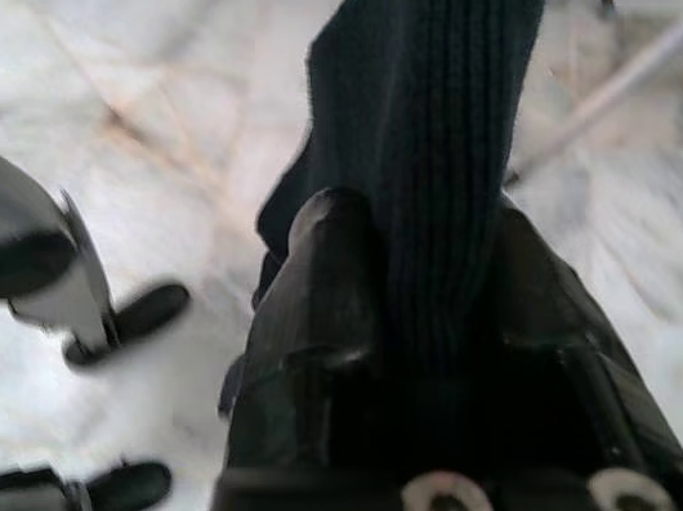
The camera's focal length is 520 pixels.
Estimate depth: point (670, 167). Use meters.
0.90 m
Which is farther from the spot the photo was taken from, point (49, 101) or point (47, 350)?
point (49, 101)
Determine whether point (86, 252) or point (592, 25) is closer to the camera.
point (86, 252)
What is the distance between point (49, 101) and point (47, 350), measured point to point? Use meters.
0.45 m
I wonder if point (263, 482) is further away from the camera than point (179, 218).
no
